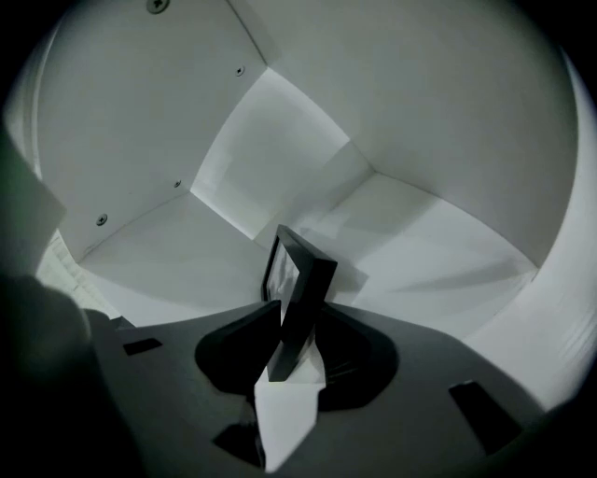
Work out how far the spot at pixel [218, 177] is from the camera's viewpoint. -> 24.3 centimeters
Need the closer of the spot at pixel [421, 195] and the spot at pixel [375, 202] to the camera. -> The spot at pixel [421, 195]
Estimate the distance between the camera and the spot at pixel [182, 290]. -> 13.4 centimeters
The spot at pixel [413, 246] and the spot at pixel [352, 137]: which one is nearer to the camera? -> The spot at pixel [413, 246]
